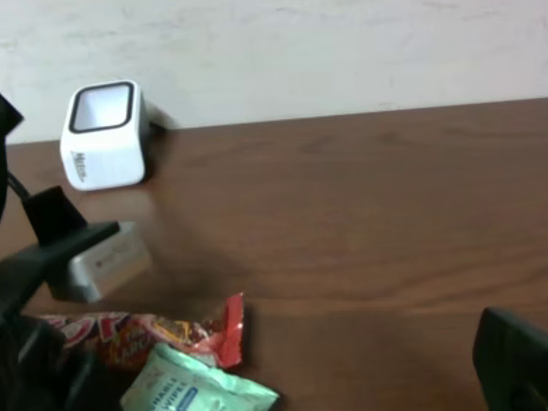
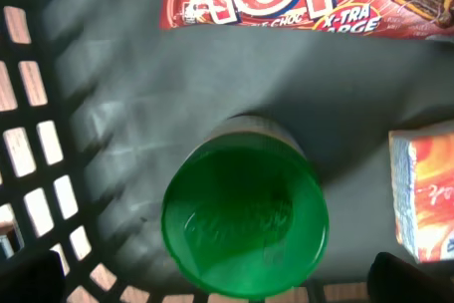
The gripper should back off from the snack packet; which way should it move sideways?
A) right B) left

B)

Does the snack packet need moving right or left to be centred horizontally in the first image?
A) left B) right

B)

